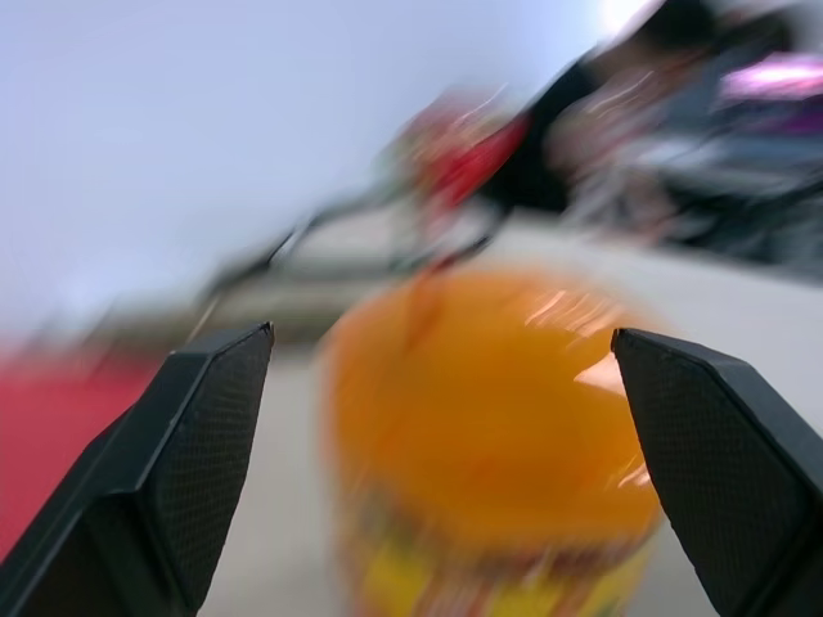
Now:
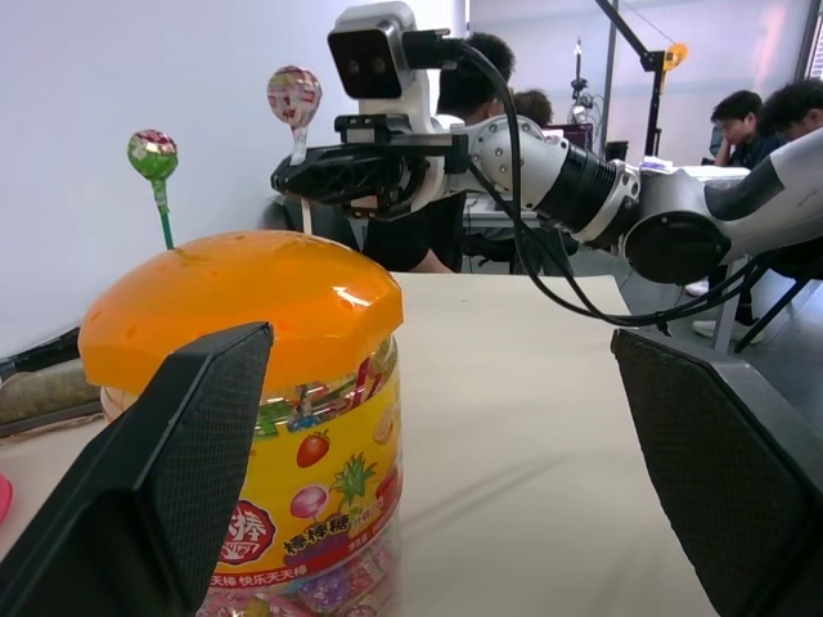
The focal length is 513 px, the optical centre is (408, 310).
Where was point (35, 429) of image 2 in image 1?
hidden
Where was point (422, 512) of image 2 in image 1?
hidden
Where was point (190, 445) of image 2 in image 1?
on the gripper
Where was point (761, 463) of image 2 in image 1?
on the gripper
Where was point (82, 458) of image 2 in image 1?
on the gripper
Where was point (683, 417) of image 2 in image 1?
on the gripper
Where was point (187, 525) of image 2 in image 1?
on the gripper
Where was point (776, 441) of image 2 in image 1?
on the gripper
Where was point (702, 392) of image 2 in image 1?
on the gripper
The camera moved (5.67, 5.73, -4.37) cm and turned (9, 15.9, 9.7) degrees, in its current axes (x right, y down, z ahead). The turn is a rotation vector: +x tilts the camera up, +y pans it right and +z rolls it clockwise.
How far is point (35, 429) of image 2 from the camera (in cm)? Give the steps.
Same point in image 1: hidden, so can't triangulate
Estimated depth: about 46.8 cm
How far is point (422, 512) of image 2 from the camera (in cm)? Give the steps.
Same point in image 1: hidden, so can't triangulate
Estimated depth: about 35.2 cm
